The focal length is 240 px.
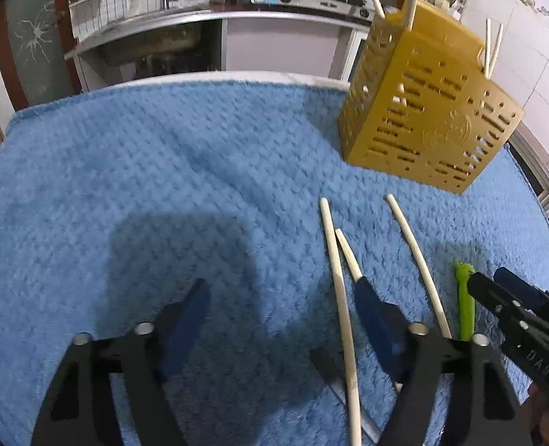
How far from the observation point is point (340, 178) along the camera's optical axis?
0.604ft

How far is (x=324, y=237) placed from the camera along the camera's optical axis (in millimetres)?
155

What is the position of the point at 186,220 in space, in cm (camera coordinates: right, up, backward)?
(-5.8, 0.2, -14.9)

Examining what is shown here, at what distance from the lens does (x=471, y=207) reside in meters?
0.197

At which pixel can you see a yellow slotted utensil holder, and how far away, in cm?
(427, 111), 13.7 cm

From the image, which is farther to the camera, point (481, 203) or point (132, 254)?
point (481, 203)

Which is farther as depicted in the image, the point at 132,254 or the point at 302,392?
the point at 132,254

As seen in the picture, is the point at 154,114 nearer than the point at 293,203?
No

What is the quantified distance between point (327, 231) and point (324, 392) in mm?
101

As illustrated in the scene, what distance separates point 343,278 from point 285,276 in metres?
0.037

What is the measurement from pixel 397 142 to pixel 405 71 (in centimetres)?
6.4

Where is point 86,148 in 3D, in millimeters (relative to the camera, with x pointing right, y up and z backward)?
(-189, 73, -173)

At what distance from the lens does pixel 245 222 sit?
0.154 m

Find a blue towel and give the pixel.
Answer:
[127,168]

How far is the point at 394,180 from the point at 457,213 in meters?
0.081

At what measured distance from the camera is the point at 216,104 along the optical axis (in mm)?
221

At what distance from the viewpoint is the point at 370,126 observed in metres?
0.162

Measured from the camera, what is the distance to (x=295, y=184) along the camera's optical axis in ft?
0.571

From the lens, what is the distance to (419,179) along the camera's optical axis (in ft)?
0.647
